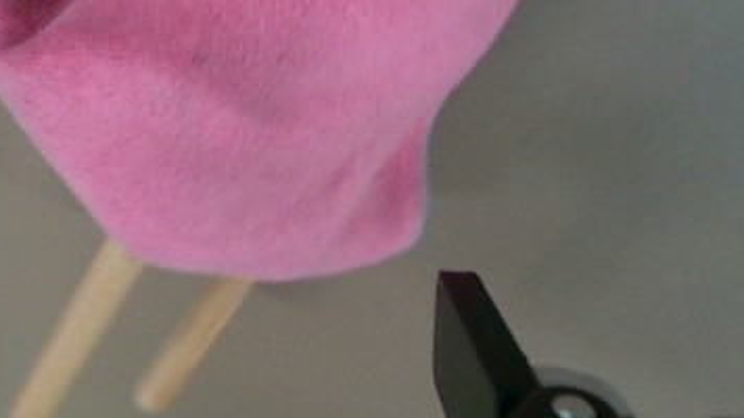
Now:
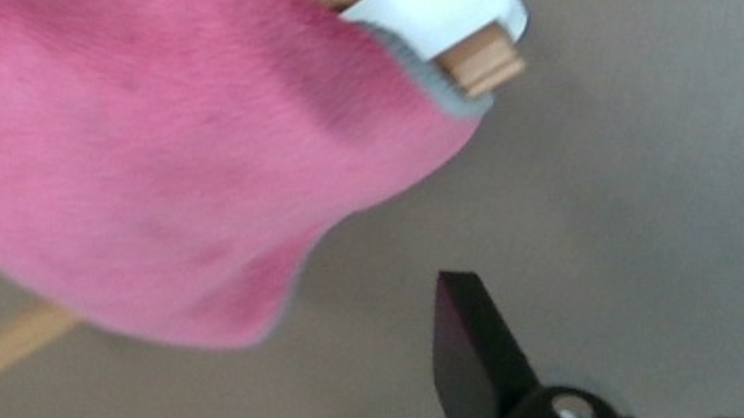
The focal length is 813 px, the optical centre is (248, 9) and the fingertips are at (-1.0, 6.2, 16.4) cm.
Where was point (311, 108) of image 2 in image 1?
[364, 12]
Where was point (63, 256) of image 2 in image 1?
[208, 231]
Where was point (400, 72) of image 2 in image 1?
out of view
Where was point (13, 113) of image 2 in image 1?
[111, 127]
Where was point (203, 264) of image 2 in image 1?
[334, 190]
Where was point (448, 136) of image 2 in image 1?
out of view
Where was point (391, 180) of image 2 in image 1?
[469, 45]
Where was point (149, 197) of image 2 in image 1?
[259, 150]
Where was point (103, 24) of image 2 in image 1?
[153, 17]
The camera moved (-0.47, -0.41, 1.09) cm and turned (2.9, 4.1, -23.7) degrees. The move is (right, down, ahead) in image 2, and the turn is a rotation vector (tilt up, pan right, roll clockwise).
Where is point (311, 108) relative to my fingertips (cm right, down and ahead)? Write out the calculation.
Same point in image 1: (364, 12)
Lens distortion: small
With the camera's turn undone = (364, 12) rotated by (-2.9, -4.1, 23.7) degrees = (288, 86)
Disparity in x = 288 - 311 = -23 px
Pixels from centre = 288 - 248 = 40 px
Depth = (focal length * move right - pixels from centre * move ahead) / disparity = (813 * (-0.47) - 40 * 1.09) / (-23) = (-382.11 - 43.6) / (-23) = -425.71 / (-23) = 18.5 cm
Right of the camera = (x - centre x) * depth / focal length = (311 - 248) * 18.5 / 813 = 1.4 cm
Down from the camera = (y - centre y) * depth / focal length = (108 - 9) * 18.5 / 813 = 2.3 cm
From the fingertips = (right, down, depth) - fingertips = (1.4, 2.3, 18.5) - (-1.0, 6.2, 16.4) = (2.4, -3.9, 2.1) cm
Between the fingers? no
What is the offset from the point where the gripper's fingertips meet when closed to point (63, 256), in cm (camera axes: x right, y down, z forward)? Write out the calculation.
Same point in image 1: (208, 231)
Lens distortion: small
With the camera's turn undone = (208, 231) rotated by (-2.9, -4.1, 23.7) degrees = (53, 229)
Disparity in y = 229 - 256 = -27 px
Pixels from centre = 229 - 9 = 220 px
Depth = (focal length * move down - pixels from centre * move ahead) / disparity = (813 * (-0.41) - 220 * 1.09) / (-27) = (-333.33 - 239.8) / (-27) = -573.13 / (-27) = 21.2 cm
Right of the camera = (x - centre x) * depth / focal length = (63 - 248) * 21.2 / 813 = -4.8 cm
Down from the camera = (y - centre y) * depth / focal length = (256 - 9) * 21.2 / 813 = 6.4 cm
From the fingertips = (right, down, depth) - fingertips = (-4.8, 6.4, 21.2) - (-1.0, 6.2, 16.4) = (-3.8, 0.2, 4.8) cm
Between the fingers? no
